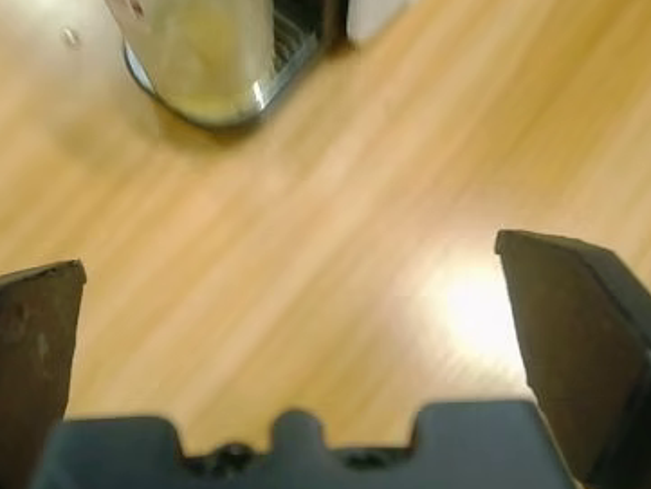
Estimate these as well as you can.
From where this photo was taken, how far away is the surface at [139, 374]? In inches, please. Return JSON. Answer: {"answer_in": 9.9}
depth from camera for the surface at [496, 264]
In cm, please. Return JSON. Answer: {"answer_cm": 27.8}
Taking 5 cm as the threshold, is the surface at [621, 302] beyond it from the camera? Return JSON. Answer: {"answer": true}
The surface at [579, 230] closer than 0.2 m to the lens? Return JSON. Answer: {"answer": false}
